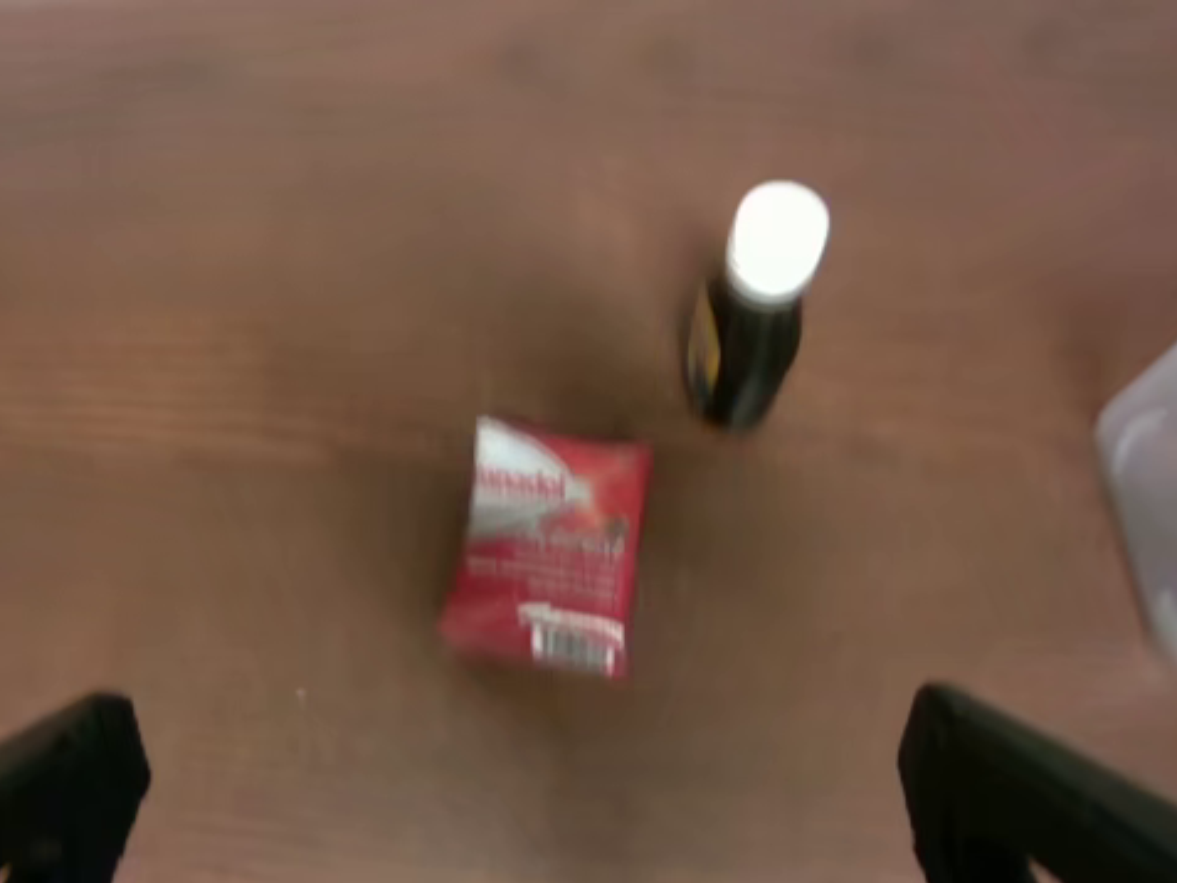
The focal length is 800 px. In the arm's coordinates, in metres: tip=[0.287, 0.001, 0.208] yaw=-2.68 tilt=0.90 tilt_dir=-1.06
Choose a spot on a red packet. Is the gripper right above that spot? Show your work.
Red packet: at (541, 593)
Spot straight below the gripper: (533, 794)
Offset right in the image ≈ 0.003 m
Offset up in the image ≈ 0.065 m
Image right, in the arm's axes = (cos(yaw), sin(yaw)) = (cos(-2.68), sin(-2.68)) = (-0.895, -0.445)
Image up, in the arm's axes = (-sin(yaw), cos(yaw)) = (0.445, -0.895)
Move = offset right · image right + offset up · image up = 0.003 · (-0.895, -0.445) + 0.065 · (0.445, -0.895) = (0.026, -0.060) m
New position = tip + move = (0.287, 0.001) + (0.026, -0.060) = (0.313, -0.059) m
Length of the move = √(0.026² + (-0.060)²) = 0.065 m
Lined up (within 0.02 m)? 0.065 ≥ 0.02, so no
